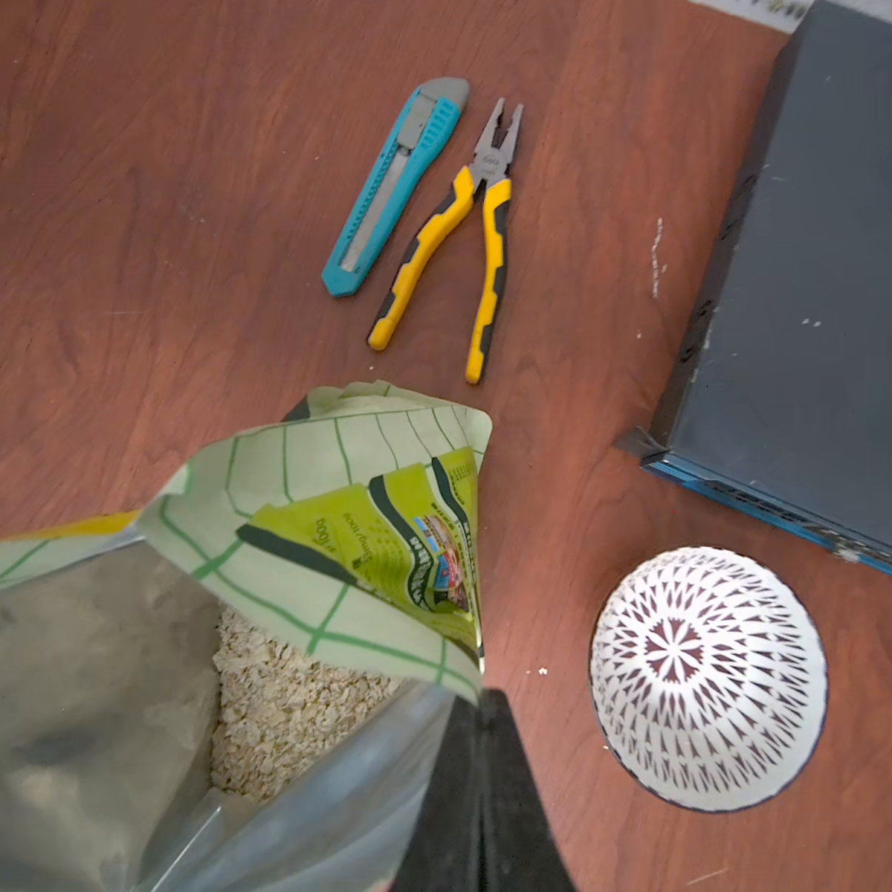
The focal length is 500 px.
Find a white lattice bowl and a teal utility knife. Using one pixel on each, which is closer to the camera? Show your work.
White lattice bowl: at (705, 655), depth: about 28.2 cm
Teal utility knife: at (428, 119), depth: about 33.5 cm
Comparison: 28.2 < 33.5
Closer: white lattice bowl
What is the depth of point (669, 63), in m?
0.36
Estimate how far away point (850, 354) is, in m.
0.28
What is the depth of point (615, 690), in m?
0.27
